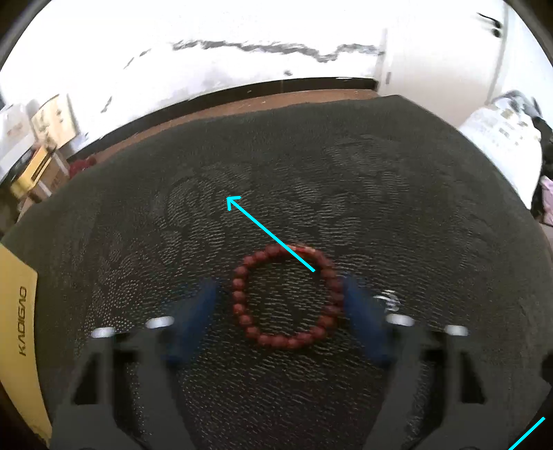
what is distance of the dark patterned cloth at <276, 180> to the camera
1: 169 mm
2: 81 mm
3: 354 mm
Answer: 1
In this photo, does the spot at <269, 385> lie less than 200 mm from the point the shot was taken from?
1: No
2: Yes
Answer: 2
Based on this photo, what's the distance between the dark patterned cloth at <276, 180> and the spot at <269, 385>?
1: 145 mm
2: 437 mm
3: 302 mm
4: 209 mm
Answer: 1
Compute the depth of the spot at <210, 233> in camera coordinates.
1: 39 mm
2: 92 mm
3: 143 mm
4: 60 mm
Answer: 3
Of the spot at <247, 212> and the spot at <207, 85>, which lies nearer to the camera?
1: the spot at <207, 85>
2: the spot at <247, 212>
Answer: 2
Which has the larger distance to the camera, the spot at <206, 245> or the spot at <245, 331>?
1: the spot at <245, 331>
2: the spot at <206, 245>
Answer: 2
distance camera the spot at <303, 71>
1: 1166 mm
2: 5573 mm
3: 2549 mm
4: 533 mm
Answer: 1
